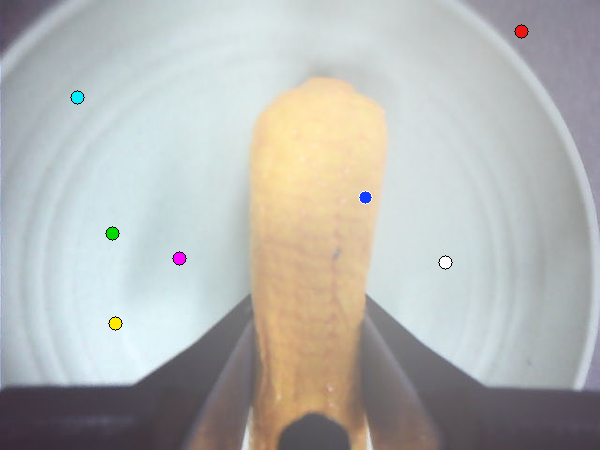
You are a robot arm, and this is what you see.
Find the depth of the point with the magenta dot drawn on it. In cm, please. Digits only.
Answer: 14.5
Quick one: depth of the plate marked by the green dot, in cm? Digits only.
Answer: 14.1
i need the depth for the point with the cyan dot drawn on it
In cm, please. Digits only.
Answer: 12.5
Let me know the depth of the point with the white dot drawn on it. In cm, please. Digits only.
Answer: 15.4
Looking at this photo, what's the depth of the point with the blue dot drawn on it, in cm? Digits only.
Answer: 10.9
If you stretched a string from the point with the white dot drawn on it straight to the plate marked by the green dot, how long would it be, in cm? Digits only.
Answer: 11.6
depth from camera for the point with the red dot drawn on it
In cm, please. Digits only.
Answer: 15.2
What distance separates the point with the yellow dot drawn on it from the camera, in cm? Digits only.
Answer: 14.5
